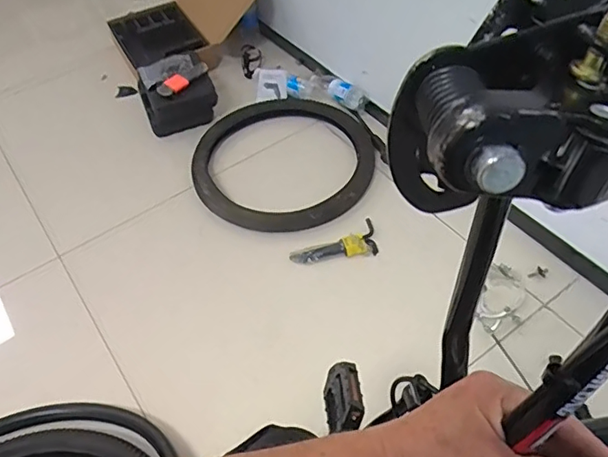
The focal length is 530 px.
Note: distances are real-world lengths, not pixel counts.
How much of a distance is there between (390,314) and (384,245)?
168 mm

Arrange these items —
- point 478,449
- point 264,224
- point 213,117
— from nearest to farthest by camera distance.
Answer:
1. point 478,449
2. point 264,224
3. point 213,117

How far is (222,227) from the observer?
125.7 centimetres

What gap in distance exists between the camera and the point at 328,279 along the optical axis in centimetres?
124.8

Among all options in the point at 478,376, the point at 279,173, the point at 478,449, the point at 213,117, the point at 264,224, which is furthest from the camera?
the point at 213,117

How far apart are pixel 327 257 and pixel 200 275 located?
0.311 m

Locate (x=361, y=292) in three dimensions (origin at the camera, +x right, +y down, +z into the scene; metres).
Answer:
(0.136, 0.152, 1.255)

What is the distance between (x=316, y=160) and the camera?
1.371 meters

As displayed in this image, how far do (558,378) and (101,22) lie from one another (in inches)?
94.30

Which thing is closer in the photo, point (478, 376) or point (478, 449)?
point (478, 449)

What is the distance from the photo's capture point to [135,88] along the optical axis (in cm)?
167.2

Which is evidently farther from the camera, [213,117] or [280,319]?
[213,117]

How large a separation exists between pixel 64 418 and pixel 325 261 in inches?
24.54

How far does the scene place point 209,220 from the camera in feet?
4.152

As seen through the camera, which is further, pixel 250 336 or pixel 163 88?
pixel 163 88

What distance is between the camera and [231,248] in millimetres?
1250

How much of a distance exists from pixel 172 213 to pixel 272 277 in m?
0.304

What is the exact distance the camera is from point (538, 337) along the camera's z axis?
1080 mm

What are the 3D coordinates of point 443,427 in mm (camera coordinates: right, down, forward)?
(85, 121, 322)

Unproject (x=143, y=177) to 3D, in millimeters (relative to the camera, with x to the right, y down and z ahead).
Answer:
(-655, -209, 2162)

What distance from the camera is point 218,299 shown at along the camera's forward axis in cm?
127.5

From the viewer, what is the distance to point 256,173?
4.498ft

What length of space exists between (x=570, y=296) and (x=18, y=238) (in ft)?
4.230
